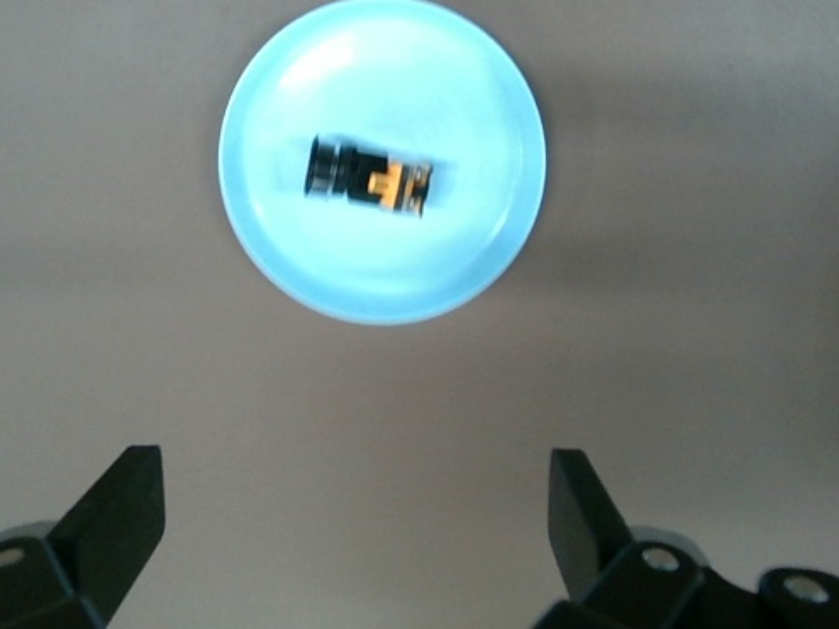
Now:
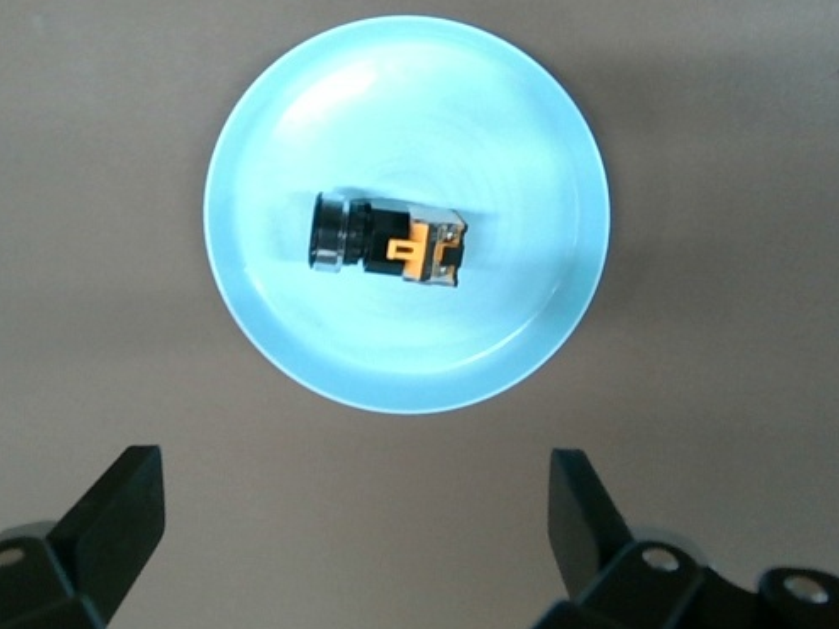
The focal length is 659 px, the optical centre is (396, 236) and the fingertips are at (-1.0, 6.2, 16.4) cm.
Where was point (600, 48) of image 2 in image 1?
[547, 34]
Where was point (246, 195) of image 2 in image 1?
[254, 137]
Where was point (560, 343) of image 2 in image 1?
[502, 271]
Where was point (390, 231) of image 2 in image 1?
[372, 169]
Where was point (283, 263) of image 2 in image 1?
[282, 194]
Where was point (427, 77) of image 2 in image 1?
[409, 49]
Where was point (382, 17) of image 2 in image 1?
out of view
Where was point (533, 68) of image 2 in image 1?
[493, 47]
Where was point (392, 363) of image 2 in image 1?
[366, 281]
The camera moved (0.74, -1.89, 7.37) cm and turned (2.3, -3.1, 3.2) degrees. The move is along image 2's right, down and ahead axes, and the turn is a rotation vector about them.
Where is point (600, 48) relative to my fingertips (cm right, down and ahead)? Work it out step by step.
In image 1: (547, 34)
Lens distortion: small
With the camera's turn undone = (547, 34) rotated by (-2.3, 3.1, -3.2) degrees = (572, 51)
Shift in x = 572 - 600 = -28 px
Pixels from centre = 572 - 396 = 176 px
Depth = (focal length × move right - pixels from centre × move ahead) / shift = (659 × 0.74 - 176 × 7.37) / (-28) = (487.66 - 1297.12) / (-28) = -809.46 / (-28) = 28.9 cm
Right of the camera = (x - centre x) × depth / focal length = (600 - 396) × 28.9 / 659 = 8.9 cm
Down from the camera = (y - centre y) × depth / focal length = (48 - 236) × 28.9 / 659 = -8.2 cm
From the fingertips = (right, down, depth) - fingertips = (8.9, -8.2, 28.9) - (-1.0, 6.2, 16.4) = (9.9, -14.4, 12.5) cm
Between the fingers? no
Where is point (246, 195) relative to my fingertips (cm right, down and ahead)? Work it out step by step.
In image 1: (254, 137)
Lens distortion: small
With the camera's turn undone = (254, 137) rotated by (-2.3, 3.1, -3.2) degrees = (287, 172)
Shift in x = 287 - 246 = 41 px
Pixels from centre = 287 - 396 = -109 px
Depth = (focal length × move right - pixels from centre × move ahead) / shift = (659 × 0.74 - (-109) × 7.37) / 41 = (487.66 - (-803.33)) / 41 = 1290.99 / 41 = 31.5 cm
Right of the camera = (x - centre x) × depth / focal length = (246 - 396) × 31.5 / 659 = -7.2 cm
Down from the camera = (y - centre y) × depth / focal length = (195 - 236) × 31.5 / 659 = -2.0 cm
From the fingertips = (right, down, depth) - fingertips = (-7.2, -2.0, 31.5) - (-1.0, 6.2, 16.4) = (-6.2, -8.2, 15.1) cm
Between the fingers? no
